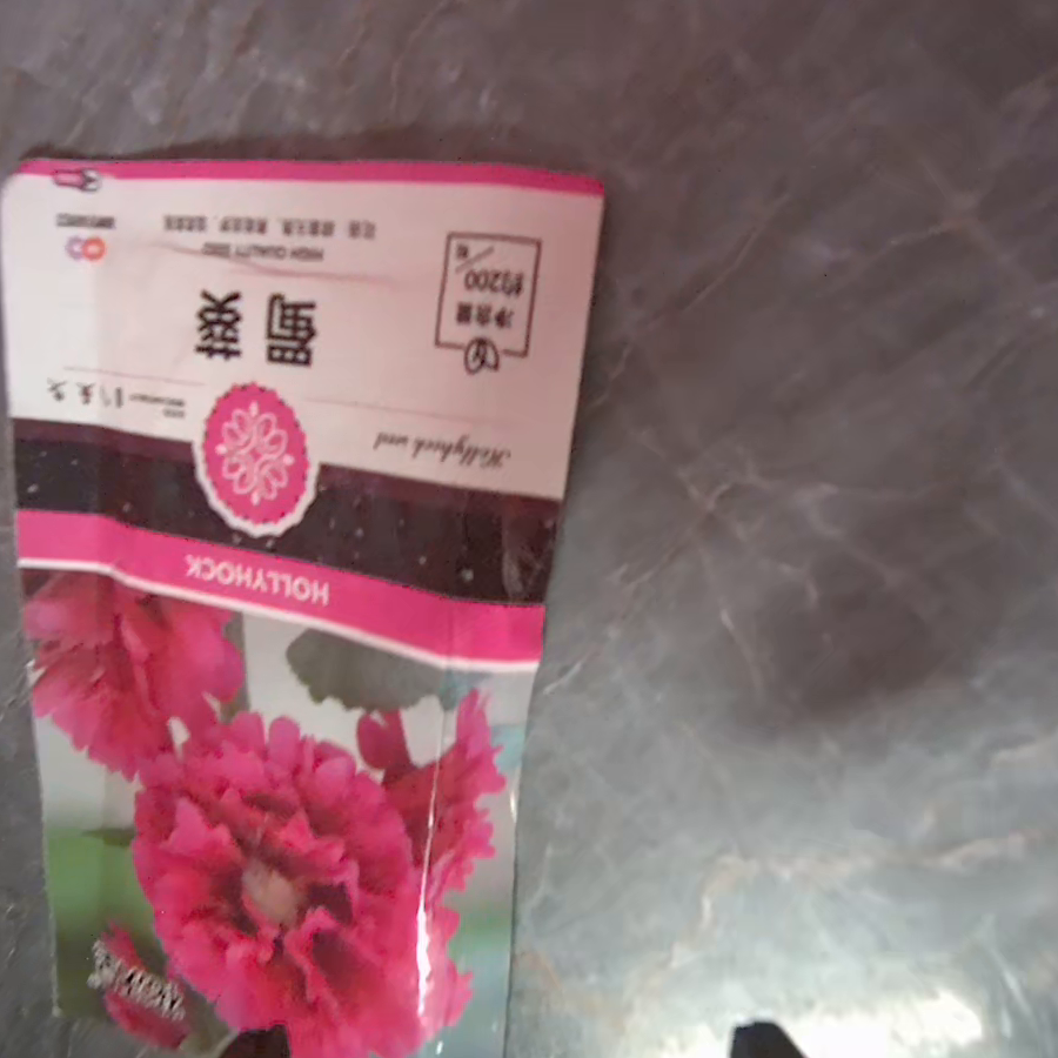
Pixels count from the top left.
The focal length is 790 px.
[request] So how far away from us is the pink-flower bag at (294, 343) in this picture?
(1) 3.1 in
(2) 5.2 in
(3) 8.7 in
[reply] 2
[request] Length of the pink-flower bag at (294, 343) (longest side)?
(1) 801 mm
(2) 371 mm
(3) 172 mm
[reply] 3
